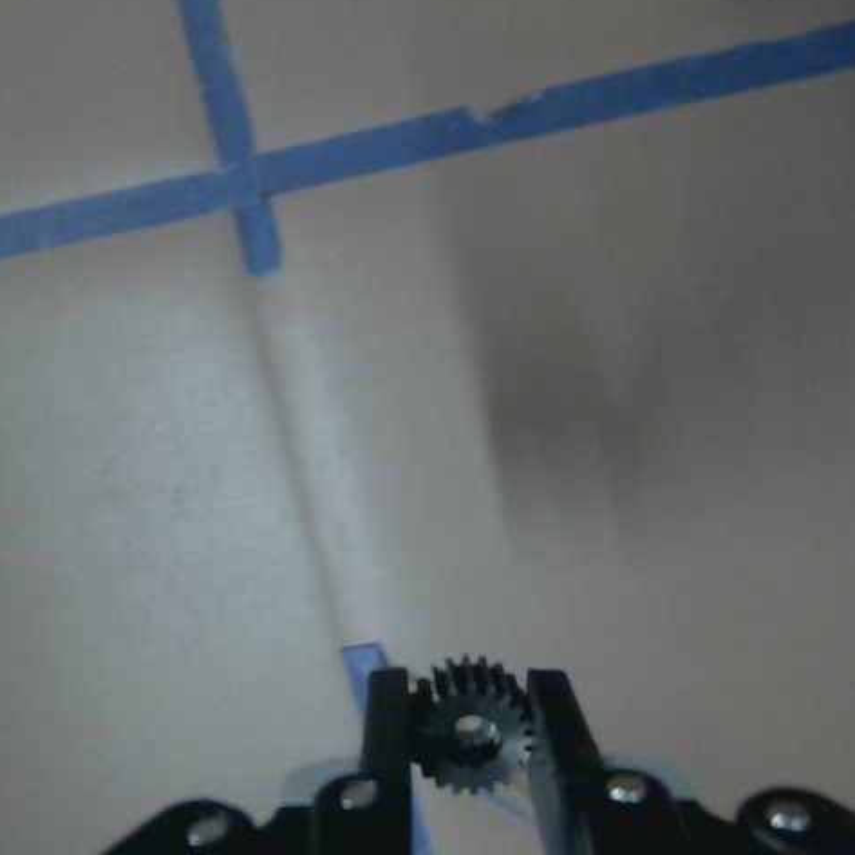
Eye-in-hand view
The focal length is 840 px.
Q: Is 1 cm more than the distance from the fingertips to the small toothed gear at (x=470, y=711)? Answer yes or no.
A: no
